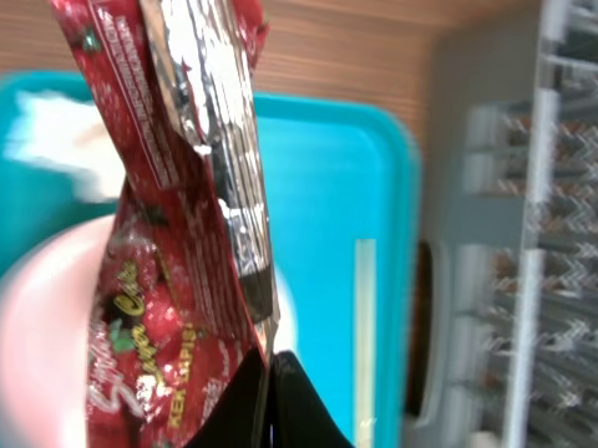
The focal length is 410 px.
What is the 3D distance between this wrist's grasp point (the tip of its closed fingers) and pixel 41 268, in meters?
0.203

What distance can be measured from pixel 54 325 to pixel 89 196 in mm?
85

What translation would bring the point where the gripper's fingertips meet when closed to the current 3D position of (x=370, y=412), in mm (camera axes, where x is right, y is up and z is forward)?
(67, -125, 250)

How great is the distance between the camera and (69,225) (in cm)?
25.5

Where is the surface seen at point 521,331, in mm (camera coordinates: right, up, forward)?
(141, -68, 265)

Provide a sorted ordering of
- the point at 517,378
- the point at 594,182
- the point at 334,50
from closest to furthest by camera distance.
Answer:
the point at 517,378 → the point at 334,50 → the point at 594,182

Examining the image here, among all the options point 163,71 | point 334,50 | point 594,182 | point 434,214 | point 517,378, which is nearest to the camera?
point 163,71

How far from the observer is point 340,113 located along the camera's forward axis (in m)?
0.303

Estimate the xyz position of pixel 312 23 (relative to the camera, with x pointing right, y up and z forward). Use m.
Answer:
(0.009, 0.151, 0.304)

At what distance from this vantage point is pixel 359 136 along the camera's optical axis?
322mm

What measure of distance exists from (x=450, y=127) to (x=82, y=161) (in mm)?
268

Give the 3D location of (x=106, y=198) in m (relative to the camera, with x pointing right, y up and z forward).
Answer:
(-0.128, 0.017, 0.261)

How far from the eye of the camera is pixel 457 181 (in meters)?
0.313

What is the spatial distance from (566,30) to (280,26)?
20.0cm

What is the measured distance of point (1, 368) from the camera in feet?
0.749

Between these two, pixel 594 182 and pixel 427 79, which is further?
pixel 594 182

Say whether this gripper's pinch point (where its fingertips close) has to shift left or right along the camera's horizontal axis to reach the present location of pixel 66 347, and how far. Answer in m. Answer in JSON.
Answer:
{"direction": "left", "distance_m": 0.138}

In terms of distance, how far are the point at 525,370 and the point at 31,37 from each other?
0.377 m

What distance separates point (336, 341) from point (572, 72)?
11.46 inches

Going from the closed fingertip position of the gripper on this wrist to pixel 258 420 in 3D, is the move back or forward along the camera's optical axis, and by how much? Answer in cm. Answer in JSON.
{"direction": "back", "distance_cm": 3.3}

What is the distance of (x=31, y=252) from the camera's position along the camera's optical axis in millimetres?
248

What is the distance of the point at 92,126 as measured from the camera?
0.832 ft

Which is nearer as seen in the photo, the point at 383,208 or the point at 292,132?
the point at 292,132

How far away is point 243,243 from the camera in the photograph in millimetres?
83

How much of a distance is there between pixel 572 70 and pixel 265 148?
0.259 meters

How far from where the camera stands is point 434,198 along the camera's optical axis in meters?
0.335
